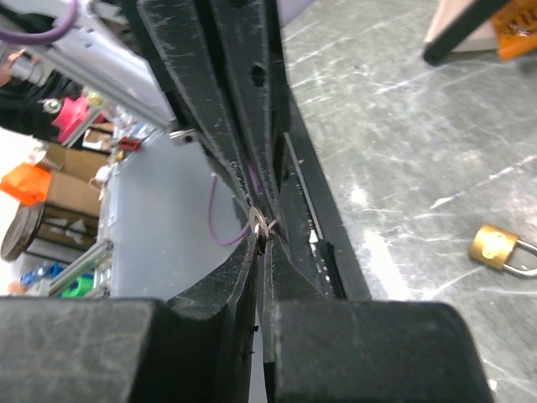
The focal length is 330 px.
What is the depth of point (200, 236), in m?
0.595
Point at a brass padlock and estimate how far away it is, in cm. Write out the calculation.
Location: (492, 247)
Opposite edges: (500, 269), (513, 234)
Apparent size = √((513 - 500)² + (269 - 234)²) = 37 px
Actual size ≈ 3.6 cm
Distance from the camera = focal length · actual size / apparent size = 330 · 3.6 / 37 = 32.1 cm
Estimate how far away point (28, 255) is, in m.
1.939
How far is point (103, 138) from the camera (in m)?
1.792
